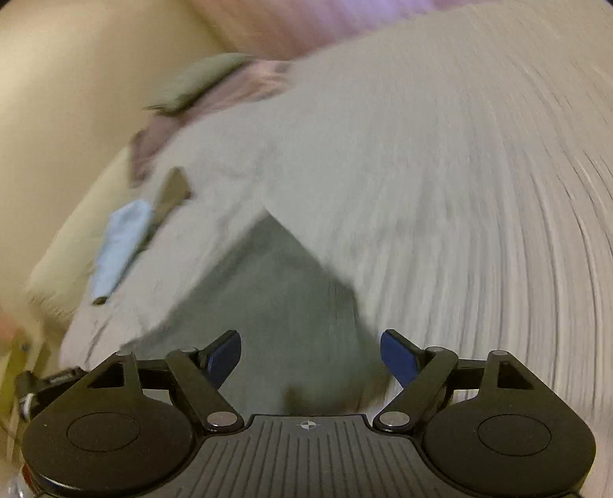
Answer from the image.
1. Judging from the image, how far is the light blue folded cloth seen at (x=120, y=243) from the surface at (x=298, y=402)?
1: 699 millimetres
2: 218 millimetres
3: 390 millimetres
1
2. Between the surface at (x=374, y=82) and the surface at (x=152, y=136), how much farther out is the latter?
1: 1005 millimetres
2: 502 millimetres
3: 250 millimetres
2
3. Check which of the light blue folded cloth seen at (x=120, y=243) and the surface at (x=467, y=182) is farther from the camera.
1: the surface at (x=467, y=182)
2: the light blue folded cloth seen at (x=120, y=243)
2
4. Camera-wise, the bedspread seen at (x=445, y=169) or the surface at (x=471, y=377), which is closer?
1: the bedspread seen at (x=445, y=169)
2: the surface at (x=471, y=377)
2
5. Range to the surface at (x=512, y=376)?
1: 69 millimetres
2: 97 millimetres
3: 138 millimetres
1
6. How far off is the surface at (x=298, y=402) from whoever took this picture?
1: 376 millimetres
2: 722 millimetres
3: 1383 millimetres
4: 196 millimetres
4
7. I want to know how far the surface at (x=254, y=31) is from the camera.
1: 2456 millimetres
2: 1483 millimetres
2
